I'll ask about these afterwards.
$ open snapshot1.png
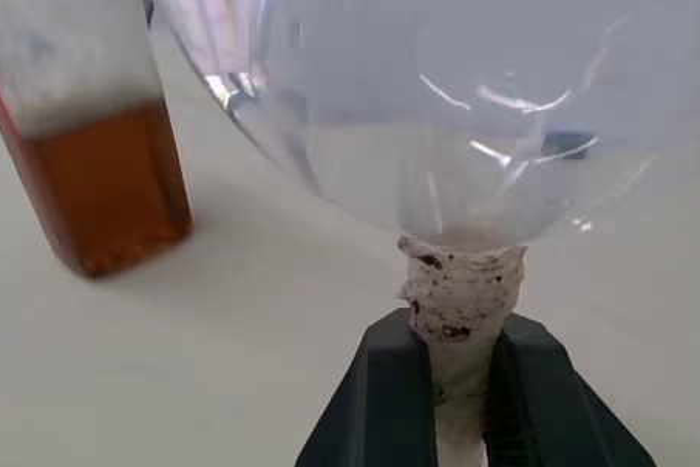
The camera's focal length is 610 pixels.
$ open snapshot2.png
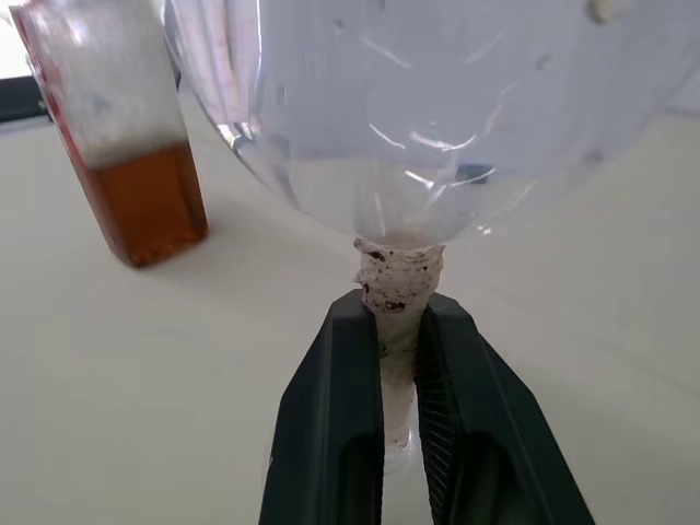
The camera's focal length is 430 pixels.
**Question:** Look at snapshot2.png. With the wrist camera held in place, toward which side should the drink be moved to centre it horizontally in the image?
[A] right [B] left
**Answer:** [A]

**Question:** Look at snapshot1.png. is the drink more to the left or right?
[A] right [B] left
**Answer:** [B]

